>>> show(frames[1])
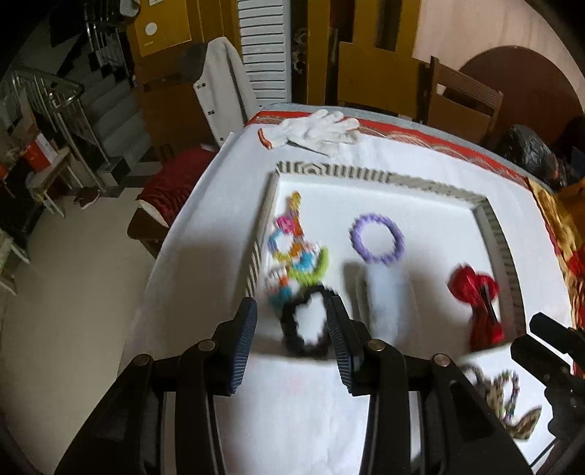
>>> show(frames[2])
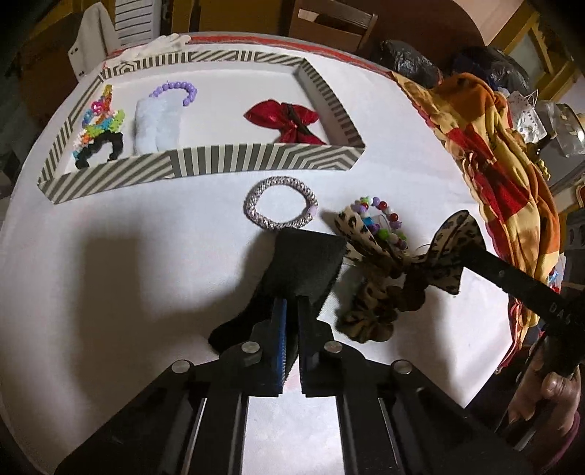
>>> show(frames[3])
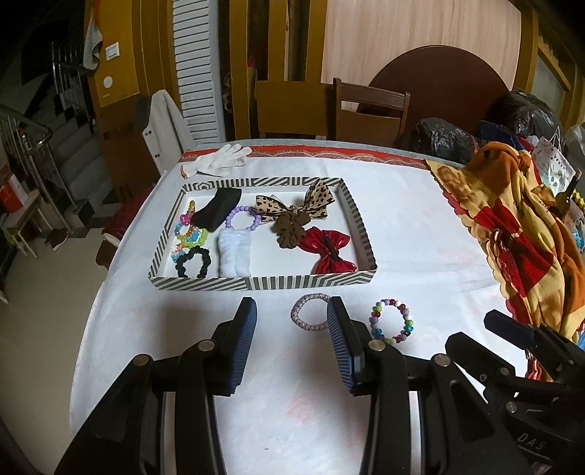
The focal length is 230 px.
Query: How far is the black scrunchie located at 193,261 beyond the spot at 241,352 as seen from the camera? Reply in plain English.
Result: Close to 247mm.
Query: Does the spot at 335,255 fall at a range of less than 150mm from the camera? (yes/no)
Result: No
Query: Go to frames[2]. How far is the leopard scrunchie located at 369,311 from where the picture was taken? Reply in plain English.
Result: Close to 164mm.
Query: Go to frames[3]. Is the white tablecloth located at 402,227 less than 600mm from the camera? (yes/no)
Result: Yes
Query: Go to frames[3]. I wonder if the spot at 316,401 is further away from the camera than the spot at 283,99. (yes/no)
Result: No
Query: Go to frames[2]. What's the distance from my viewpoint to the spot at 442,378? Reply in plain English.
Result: Close to 177mm.
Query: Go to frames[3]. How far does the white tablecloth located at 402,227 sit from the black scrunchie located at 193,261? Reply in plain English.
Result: Straight line: 389mm.
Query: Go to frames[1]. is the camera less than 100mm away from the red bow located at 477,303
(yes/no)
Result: No
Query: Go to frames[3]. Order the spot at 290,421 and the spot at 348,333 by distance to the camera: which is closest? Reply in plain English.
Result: Going with the spot at 348,333.
